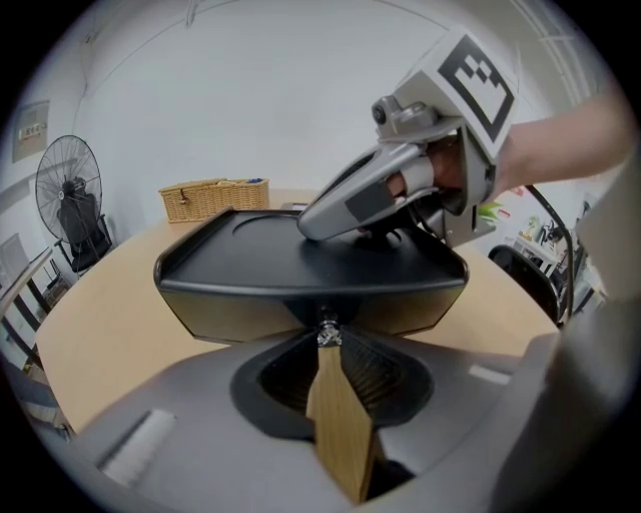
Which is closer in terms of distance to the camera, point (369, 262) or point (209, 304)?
point (209, 304)

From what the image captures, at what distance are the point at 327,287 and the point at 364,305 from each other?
2.8 cm

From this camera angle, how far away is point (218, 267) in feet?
0.296

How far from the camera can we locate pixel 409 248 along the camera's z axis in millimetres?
134

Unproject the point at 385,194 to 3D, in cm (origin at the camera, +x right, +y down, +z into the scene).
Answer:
(3.9, -3.8, 8.7)

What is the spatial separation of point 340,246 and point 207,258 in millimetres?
106

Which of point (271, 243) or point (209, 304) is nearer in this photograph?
point (209, 304)

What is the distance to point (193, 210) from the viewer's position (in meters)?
0.320

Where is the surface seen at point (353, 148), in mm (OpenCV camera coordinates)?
(159, -563, 690)

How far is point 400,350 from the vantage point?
0.204 feet

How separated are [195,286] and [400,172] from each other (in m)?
0.144

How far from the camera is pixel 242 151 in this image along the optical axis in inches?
26.41

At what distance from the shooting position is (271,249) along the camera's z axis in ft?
0.376

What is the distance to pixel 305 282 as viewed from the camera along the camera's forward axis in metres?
0.089

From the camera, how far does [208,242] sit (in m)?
0.114

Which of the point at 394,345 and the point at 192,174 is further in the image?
the point at 192,174

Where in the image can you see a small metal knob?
[327,333]

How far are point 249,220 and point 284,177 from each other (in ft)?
2.401

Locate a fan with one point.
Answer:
(69, 190)
